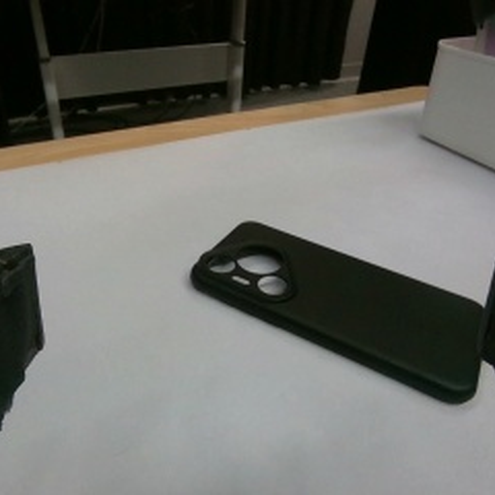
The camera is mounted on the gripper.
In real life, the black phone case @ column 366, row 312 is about 15.8 cm long.
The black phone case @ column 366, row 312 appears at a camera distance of 25.0 cm.
